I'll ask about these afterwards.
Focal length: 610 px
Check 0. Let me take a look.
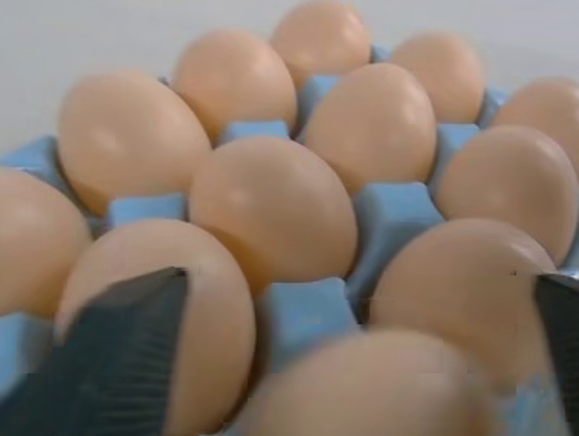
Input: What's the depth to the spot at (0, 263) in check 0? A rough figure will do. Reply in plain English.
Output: 0.13 m or so.
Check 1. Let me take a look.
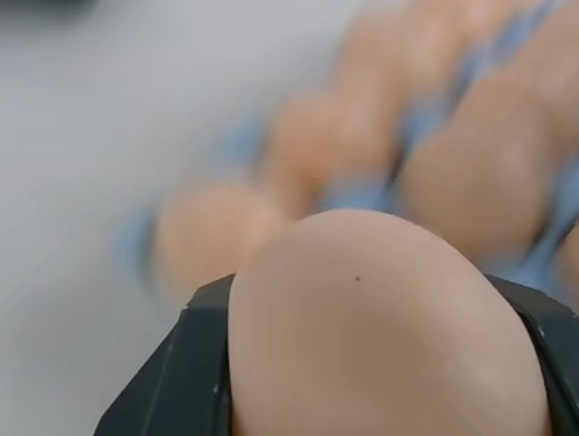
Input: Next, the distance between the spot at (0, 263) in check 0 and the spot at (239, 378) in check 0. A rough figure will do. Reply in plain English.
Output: Looks like 0.06 m.
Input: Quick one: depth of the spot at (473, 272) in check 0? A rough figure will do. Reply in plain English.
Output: Its depth is about 0.12 m.
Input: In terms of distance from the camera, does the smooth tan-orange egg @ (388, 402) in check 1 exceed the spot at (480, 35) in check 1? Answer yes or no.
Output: no
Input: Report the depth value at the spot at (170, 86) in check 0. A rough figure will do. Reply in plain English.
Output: Depth: 0.19 m.
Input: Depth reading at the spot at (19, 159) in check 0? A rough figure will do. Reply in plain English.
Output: 0.16 m from the camera.
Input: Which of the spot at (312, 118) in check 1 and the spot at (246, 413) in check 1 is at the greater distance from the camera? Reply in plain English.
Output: The more distant is the spot at (312, 118) in check 1.
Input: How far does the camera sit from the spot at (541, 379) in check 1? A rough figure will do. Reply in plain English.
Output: It's roughly 0.06 m from the lens.
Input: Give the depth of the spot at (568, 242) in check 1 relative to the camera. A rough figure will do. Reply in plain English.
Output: Roughly 0.15 m.
